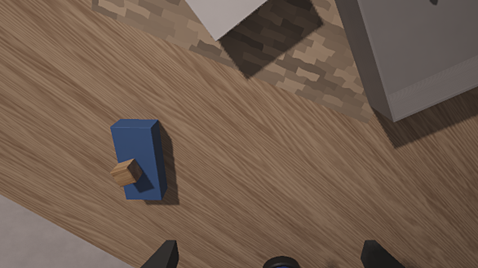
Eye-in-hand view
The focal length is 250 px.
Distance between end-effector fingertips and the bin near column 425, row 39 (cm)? roughly 40.8 cm
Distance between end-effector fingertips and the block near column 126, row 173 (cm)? roughly 33.1 cm
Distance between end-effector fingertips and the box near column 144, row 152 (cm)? roughly 33.6 cm
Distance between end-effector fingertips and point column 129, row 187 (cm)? roughly 38.3 cm
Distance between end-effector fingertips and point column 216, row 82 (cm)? roughly 31.0 cm
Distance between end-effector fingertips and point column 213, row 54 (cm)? roughly 31.7 cm
